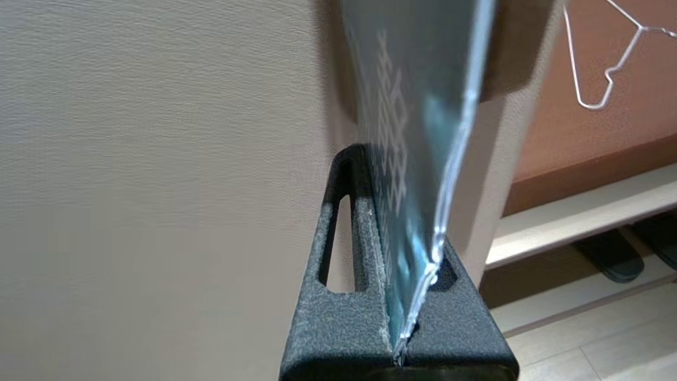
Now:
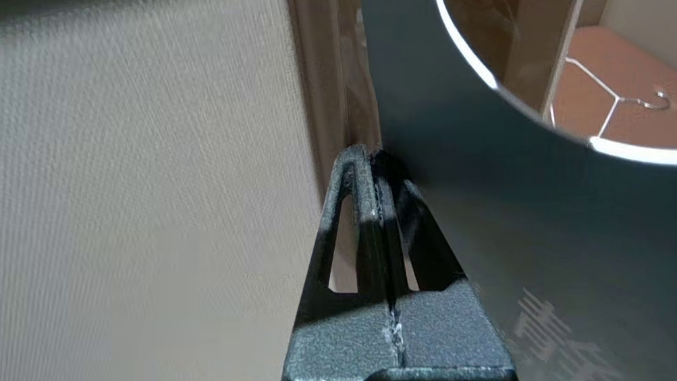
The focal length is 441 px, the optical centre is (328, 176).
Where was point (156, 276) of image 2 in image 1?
[161, 139]
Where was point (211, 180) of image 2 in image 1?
[215, 17]
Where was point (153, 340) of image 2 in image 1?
[161, 219]
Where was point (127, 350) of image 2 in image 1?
[134, 229]
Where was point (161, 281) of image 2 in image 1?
[166, 146]
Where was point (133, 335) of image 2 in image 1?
[140, 211]
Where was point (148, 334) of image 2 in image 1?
[155, 211]
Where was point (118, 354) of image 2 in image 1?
[126, 234]
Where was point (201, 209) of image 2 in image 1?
[205, 55]
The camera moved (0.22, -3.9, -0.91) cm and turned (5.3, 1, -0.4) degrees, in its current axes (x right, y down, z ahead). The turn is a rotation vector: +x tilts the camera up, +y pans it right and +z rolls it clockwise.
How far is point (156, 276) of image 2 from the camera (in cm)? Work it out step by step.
Same point in image 1: (161, 139)
Lens distortion: small
Corrected for the turn = (161, 139) rotated by (-5.3, -1, 0.4) degrees = (153, 179)
Disparity in y = 179 - 276 = -97 px
Pixels from centre = 179 - 176 = 3 px
Depth = (focal length * move down - pixels from centre * move ahead) / disparity = (441 * (-3.9) - 3 * (-0.91)) / (-97) = (-1719.9 - (-2.73)) / (-97) = -1717.17 / (-97) = 17.7 cm
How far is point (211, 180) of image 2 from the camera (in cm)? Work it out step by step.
Same point in image 1: (215, 17)
Lens distortion: small
Corrected for the turn = (215, 17) rotated by (-5.3, -1, 0.4) degrees = (211, 60)
Disparity in y = 60 - 180 = -120 px
Pixels from centre = 60 - 176 = -116 px
Depth = (focal length * move down - pixels from centre * move ahead) / disparity = (441 * (-3.9) - (-116) * (-0.91)) / (-120) = (-1719.9 - 105.56) / (-120) = -1825.46 / (-120) = 15.2 cm
